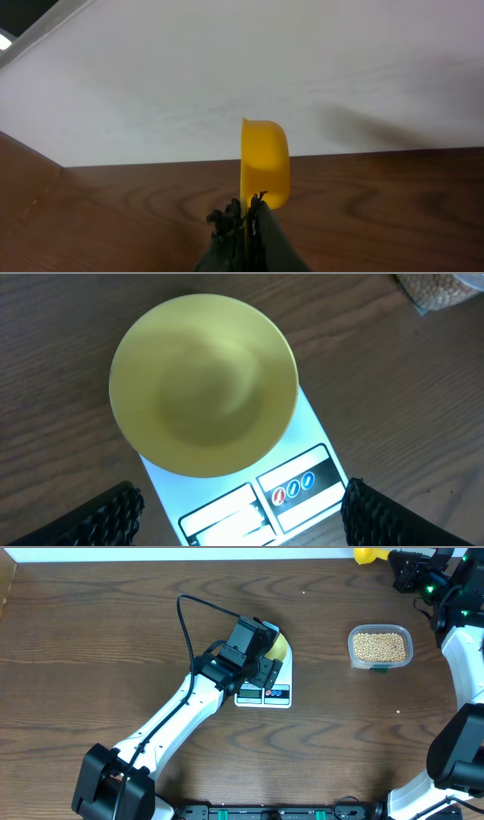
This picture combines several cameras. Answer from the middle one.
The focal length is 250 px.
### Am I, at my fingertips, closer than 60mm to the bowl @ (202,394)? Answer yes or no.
no

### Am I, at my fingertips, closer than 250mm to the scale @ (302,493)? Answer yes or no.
yes

